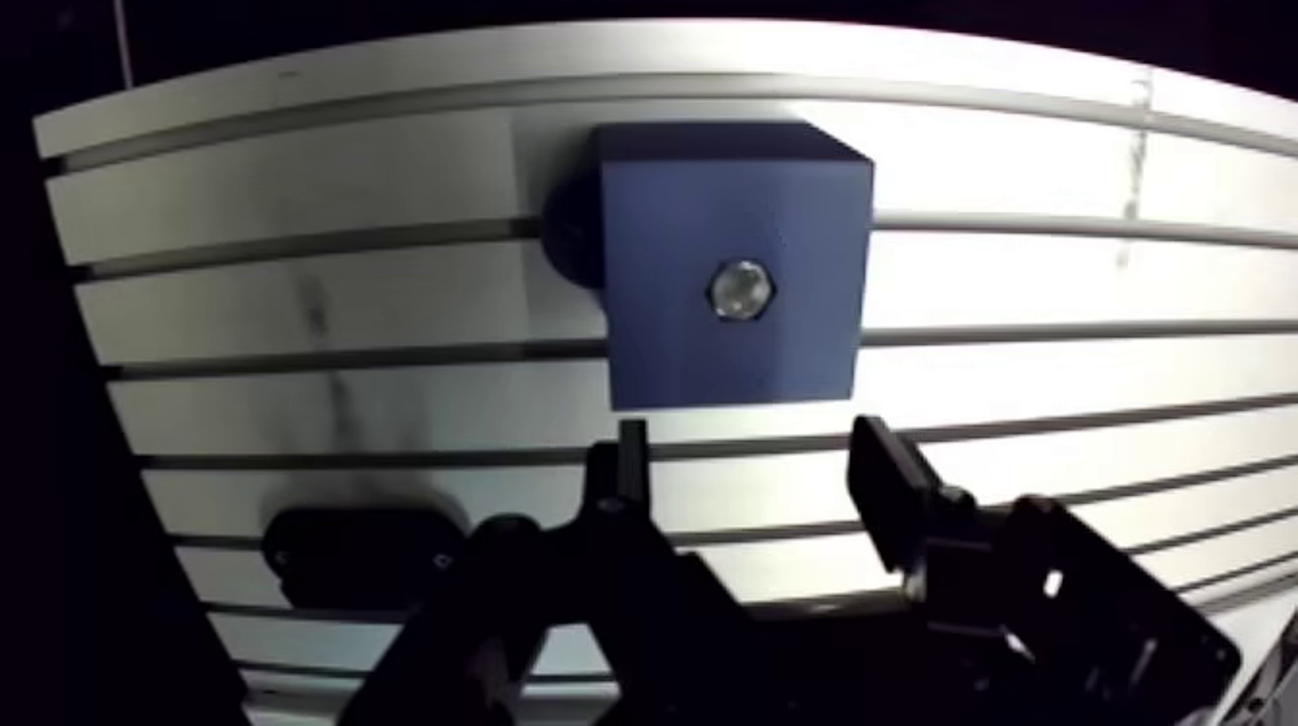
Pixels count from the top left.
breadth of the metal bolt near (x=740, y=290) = 1.8 centimeters
